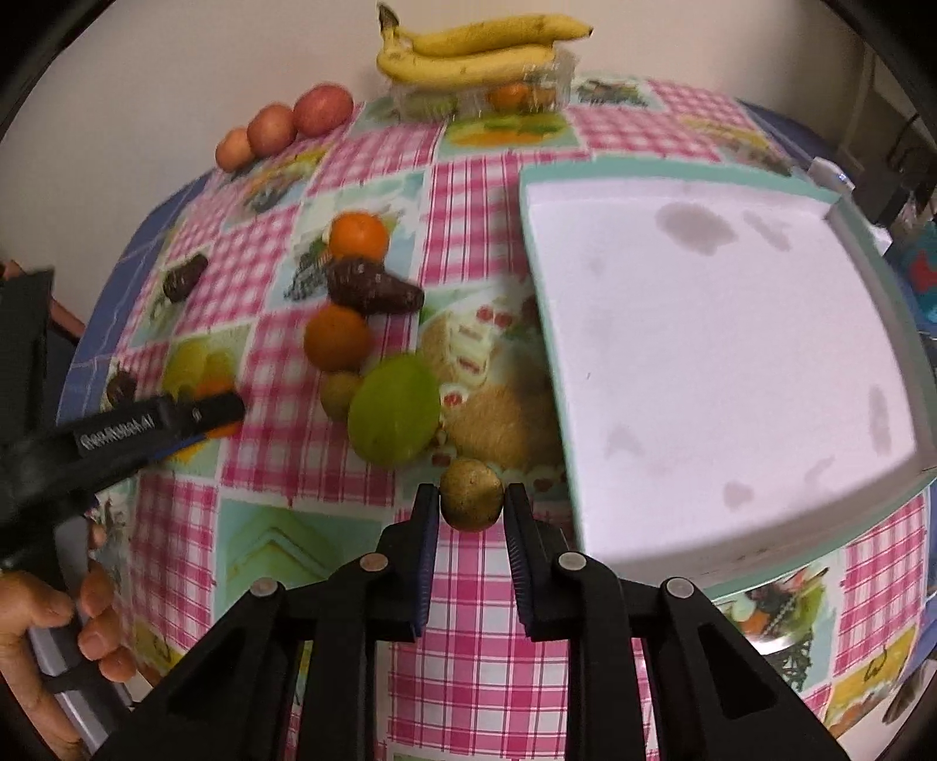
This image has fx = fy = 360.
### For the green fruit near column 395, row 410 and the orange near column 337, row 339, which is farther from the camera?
Checking the green fruit near column 395, row 410 against the orange near column 337, row 339, the farther from the camera turns out to be the orange.

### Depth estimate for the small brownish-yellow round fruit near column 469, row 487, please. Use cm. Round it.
Looking through the camera, the small brownish-yellow round fruit near column 469, row 487 is about 11 cm away.

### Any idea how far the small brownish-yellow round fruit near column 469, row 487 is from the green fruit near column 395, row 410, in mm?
The actual distance between the small brownish-yellow round fruit near column 469, row 487 and the green fruit near column 395, row 410 is close to 48 mm.

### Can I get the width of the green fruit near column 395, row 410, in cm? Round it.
The green fruit near column 395, row 410 has a width of 4 cm.

